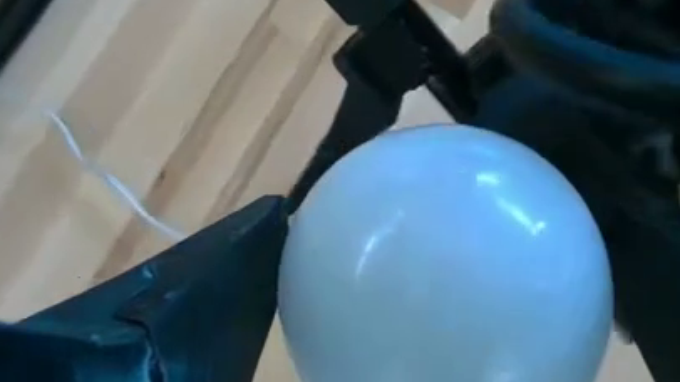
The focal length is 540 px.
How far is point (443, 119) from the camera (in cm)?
39.2
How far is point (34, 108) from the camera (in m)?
0.387
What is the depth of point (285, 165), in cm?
38.7
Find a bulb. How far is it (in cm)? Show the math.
Pixel: (448, 289)
Edges: (280, 275), (608, 275)
Apparent span = 608 - 280 = 328 px
Actual span: about 5.5 cm
Depth = focal length * actual span / apparent span = 540 * 5.5 / 328 = 9.1 cm
